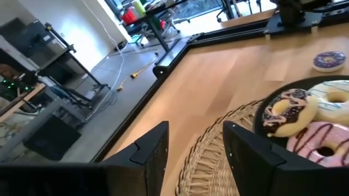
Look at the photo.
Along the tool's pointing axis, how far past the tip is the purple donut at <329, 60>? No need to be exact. 25 centimetres
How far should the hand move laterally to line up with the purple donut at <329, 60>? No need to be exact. right 28 centimetres
